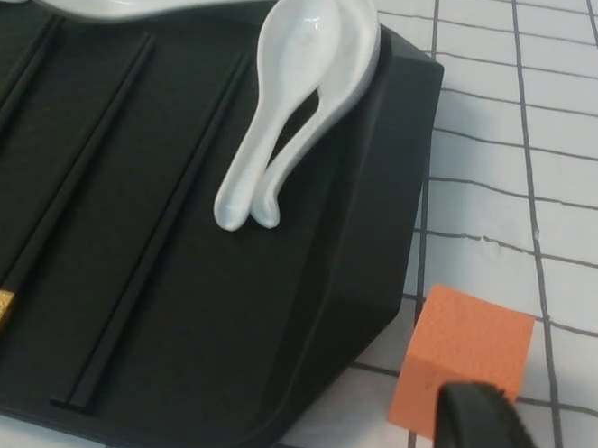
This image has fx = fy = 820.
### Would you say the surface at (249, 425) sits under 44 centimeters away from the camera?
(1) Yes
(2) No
(1)

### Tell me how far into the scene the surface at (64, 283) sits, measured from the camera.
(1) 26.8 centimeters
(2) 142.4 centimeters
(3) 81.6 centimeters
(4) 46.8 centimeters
(1)

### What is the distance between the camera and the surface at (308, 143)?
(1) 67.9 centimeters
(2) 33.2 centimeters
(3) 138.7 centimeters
(2)

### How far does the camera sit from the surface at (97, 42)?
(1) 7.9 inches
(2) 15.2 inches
(2)

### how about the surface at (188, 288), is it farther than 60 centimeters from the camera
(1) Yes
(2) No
(2)

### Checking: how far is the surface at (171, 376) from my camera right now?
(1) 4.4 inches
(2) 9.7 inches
(2)

